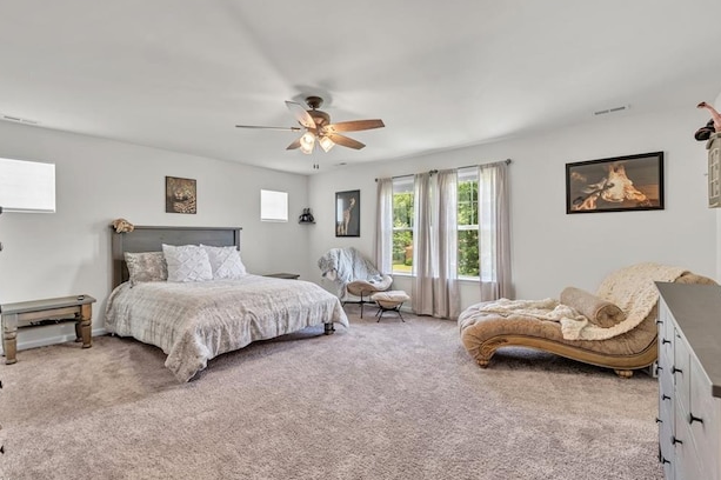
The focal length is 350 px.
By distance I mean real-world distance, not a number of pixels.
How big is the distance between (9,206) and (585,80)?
5694mm

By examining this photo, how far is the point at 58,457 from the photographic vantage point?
1.89 meters

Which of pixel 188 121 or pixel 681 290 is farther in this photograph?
pixel 188 121

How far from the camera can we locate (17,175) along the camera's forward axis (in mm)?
3698

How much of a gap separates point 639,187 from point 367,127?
9.82 ft

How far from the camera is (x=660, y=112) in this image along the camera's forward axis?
358 centimetres

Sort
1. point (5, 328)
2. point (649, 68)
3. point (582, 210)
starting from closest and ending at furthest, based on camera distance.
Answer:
point (649, 68), point (5, 328), point (582, 210)

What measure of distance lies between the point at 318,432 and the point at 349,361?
1231 mm

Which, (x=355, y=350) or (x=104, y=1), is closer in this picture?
(x=104, y=1)

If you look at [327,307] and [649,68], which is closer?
[649,68]

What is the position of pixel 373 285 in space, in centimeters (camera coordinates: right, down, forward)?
(19, 67, 518)

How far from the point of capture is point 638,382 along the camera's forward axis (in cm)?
284

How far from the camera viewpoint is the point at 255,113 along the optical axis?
3.47 meters

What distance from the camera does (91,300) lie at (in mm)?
3833

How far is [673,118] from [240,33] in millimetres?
4126

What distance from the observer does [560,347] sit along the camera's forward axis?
3.02 m

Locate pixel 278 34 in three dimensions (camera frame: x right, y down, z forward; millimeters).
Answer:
(-510, -1269, 2135)

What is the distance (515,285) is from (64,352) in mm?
5251

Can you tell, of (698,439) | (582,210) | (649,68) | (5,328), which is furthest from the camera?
(582,210)

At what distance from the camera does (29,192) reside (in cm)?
378

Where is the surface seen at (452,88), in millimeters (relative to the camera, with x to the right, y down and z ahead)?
(784, -1294, 2978)

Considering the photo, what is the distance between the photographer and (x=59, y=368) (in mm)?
3164

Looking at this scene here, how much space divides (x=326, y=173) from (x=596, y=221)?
4441 millimetres
